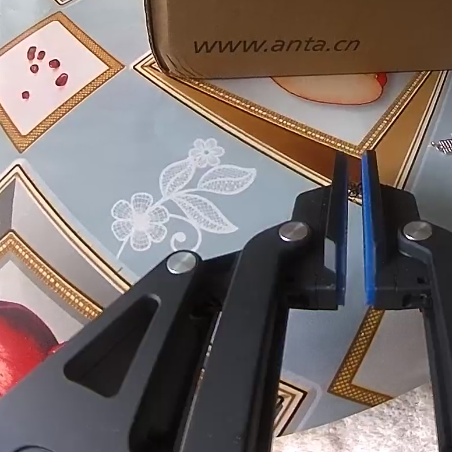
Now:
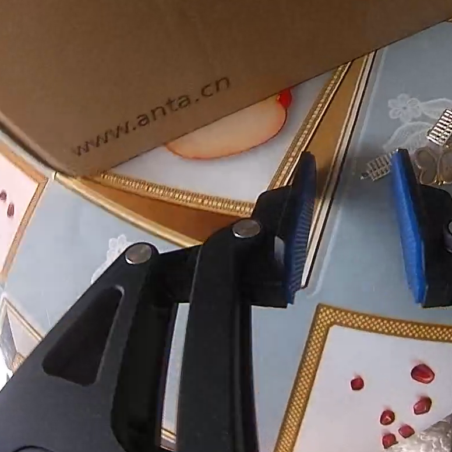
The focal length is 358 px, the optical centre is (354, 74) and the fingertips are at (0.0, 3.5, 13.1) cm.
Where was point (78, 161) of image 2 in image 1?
[189, 58]
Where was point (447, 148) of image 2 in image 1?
out of view
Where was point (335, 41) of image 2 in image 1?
[433, 51]
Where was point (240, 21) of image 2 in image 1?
[398, 5]
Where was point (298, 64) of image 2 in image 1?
[407, 55]
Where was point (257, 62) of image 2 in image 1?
[385, 40]
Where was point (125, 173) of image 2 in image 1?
[225, 88]
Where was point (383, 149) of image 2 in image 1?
out of view
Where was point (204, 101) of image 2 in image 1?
[331, 53]
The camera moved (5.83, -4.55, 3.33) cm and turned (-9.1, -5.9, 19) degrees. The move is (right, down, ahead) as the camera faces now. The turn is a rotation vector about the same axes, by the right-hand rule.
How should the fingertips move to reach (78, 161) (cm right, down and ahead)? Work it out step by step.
In image 1: (189, 58)
Lens distortion: too large to triangulate
Estimated depth ≈ 11.5 cm
Right of the camera ≈ -11.7 cm
Down from the camera ≈ 3.7 cm
Offset = (right, down, depth) - fingertips = (-11.7, 3.7, 11.5) - (0.0, 3.5, 13.1) = (-11.7, 0.2, -1.6) cm
If I closed now, would that point be between the fingertips? no
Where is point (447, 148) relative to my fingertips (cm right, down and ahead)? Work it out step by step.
In image 1: out of view, so can't triangulate
Estimated depth ≈ 13.6 cm
Right of the camera ≈ 3.7 cm
Down from the camera ≈ 2.9 cm
Offset = (right, down, depth) - fingertips = (3.7, 2.9, 13.6) - (0.0, 3.5, 13.1) = (3.7, -0.6, 0.5) cm
If I closed now, would that point be between the fingertips? maybe
